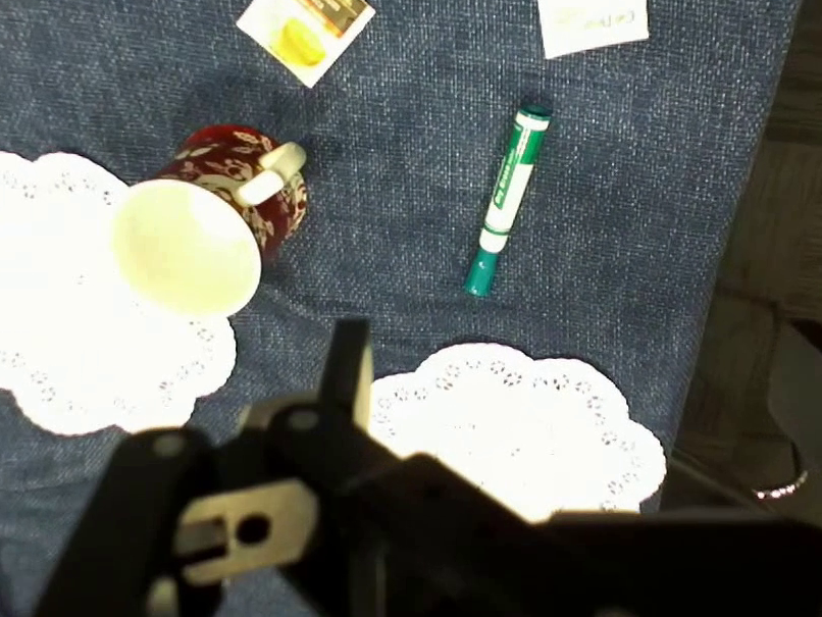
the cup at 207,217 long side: 123 millimeters.
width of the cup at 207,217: 77 millimeters.
